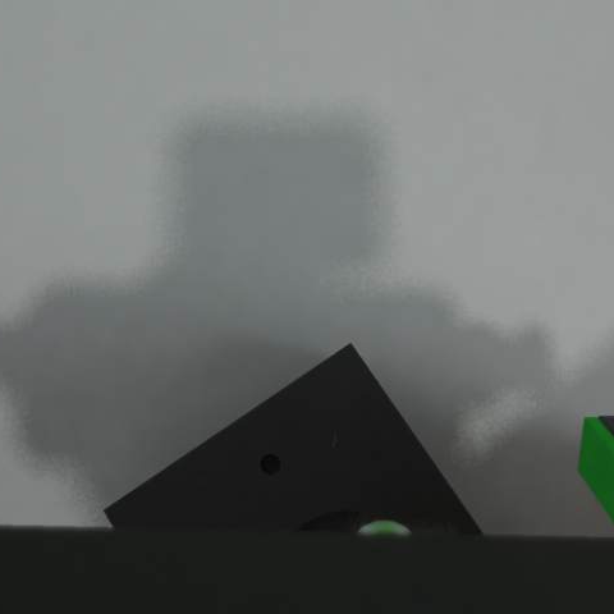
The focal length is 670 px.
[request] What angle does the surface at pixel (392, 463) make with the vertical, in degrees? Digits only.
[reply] 90
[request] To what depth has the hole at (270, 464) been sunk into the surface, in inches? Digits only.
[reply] 0.3
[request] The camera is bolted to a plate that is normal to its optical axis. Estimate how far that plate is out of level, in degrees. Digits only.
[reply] 13
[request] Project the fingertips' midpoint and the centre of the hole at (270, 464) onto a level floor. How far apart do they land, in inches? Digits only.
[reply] 0.2
